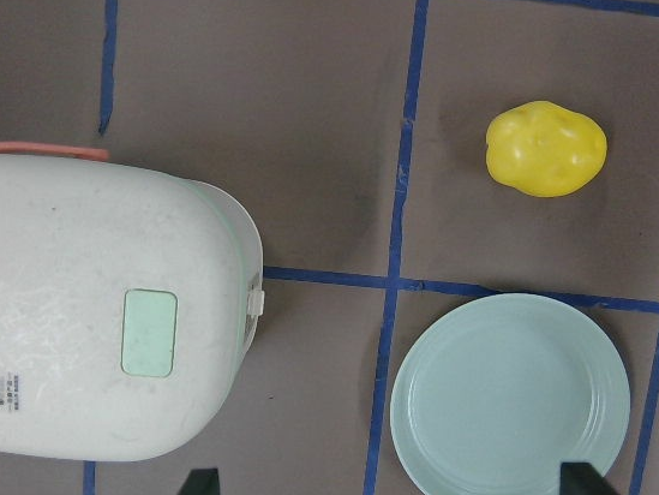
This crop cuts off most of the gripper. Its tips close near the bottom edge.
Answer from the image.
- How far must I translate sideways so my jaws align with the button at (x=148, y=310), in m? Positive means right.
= -0.111
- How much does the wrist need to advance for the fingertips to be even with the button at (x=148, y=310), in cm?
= 12.3
